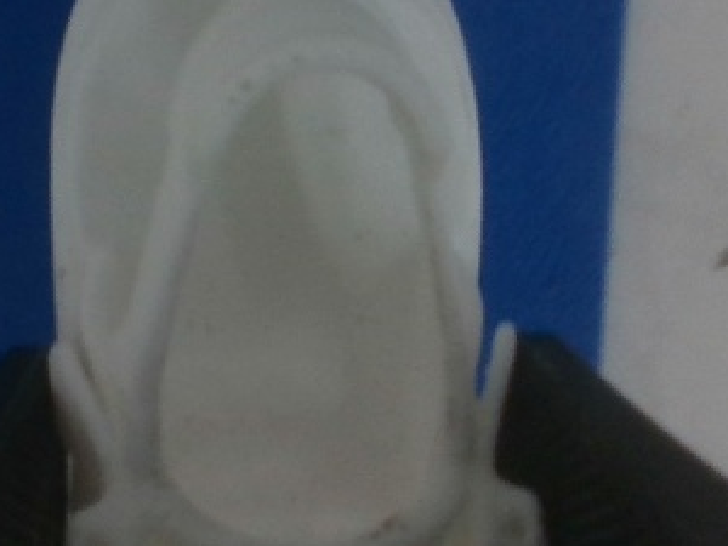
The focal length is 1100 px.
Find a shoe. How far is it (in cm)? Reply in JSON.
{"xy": [280, 425], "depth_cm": 14.2}
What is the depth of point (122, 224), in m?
0.151
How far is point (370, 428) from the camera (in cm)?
14.3
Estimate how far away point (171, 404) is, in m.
0.140
